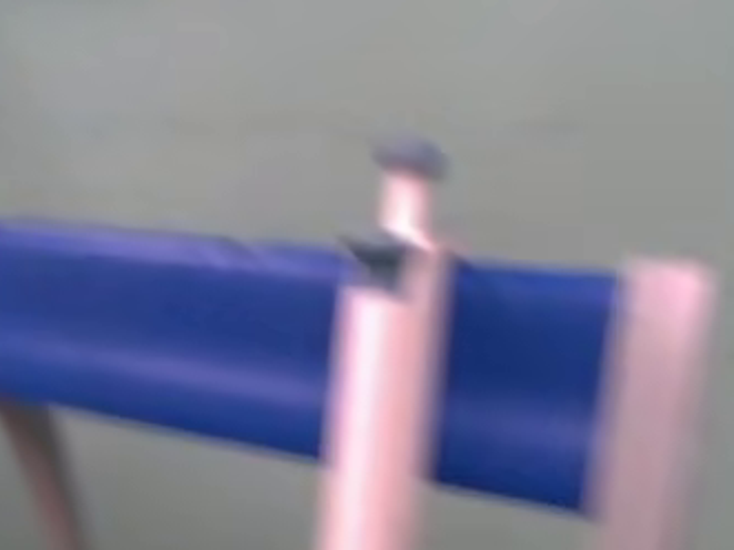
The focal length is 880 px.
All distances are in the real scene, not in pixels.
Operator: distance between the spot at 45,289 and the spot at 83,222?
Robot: 53 cm
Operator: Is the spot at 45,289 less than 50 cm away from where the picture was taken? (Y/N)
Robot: Y
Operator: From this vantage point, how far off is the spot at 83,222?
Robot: 84 cm
